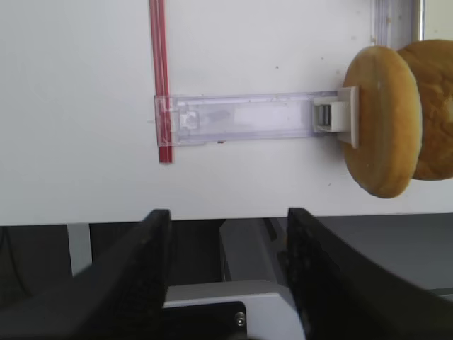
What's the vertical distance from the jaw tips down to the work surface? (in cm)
Roughly 15.7 cm.
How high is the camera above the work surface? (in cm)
Roughly 27.2 cm.
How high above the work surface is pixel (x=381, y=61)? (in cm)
Roughly 7.5 cm.
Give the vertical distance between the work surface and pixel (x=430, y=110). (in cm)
Roughly 6.1 cm.
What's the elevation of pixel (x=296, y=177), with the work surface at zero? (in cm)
Roughly 0.0 cm.
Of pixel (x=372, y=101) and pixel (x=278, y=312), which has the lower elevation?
Pixel (x=278, y=312).
